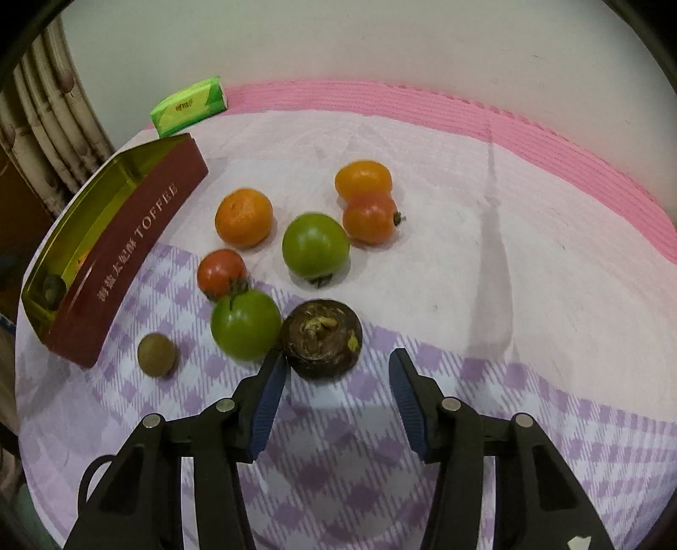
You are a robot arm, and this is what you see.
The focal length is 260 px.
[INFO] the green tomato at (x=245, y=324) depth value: 11 cm
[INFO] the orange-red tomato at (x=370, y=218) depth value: 15 cm
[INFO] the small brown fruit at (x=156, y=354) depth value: 12 cm
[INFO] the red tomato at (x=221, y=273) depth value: 13 cm
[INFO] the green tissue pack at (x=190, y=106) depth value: 31 cm
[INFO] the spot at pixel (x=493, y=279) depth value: 14 cm
